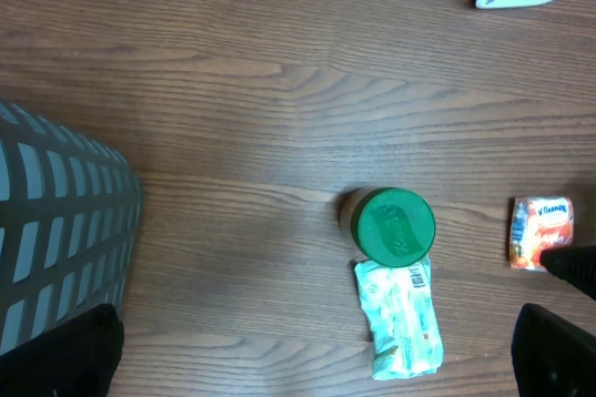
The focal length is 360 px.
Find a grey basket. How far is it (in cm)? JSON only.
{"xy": [43, 193], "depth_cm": 15.8}
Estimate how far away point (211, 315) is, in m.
0.38
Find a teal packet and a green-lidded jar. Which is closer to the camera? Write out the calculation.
Teal packet: at (393, 287), depth: about 35.7 cm
Green-lidded jar: at (386, 220), depth: about 29.4 cm
Comparison: 29.4 < 35.7
Closer: green-lidded jar
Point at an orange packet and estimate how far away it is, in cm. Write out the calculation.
Position in the image: (542, 224)
Endpoints: (541, 197), (541, 270)
Apparent size = 270 - 197 = 73 px
Actual size: about 7.5 cm
Depth = focal length * actual size / apparent size = 360 * 7.5 / 73 = 37.0 cm
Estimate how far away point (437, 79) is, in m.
0.38
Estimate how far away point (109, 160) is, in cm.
26.5
